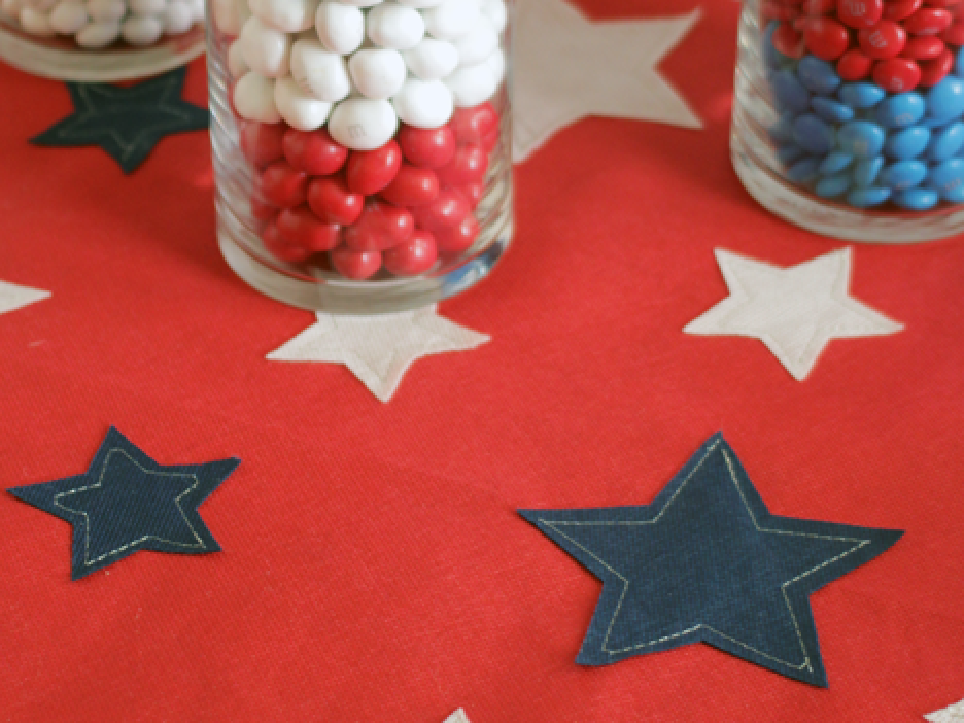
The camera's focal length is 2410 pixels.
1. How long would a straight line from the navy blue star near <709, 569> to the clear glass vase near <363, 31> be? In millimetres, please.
165 mm or so.
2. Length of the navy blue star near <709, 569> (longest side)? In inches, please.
I make the navy blue star near <709, 569> about 3.5 in.
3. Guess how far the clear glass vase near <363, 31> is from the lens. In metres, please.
0.639 m from the camera.
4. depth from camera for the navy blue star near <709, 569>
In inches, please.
23.4 in, roughly.
